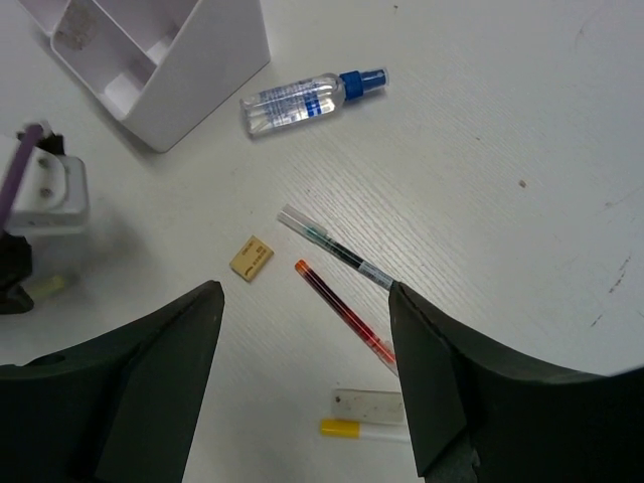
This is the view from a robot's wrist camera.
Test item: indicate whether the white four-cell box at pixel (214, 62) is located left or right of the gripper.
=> left
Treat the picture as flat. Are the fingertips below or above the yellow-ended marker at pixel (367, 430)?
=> above
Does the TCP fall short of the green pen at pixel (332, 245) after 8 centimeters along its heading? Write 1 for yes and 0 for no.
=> 1
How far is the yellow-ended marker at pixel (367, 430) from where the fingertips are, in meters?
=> 0.210
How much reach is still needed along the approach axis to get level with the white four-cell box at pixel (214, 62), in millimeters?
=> 234
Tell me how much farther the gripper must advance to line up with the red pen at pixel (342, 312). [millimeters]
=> 82
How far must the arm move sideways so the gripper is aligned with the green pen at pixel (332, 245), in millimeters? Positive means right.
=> 14
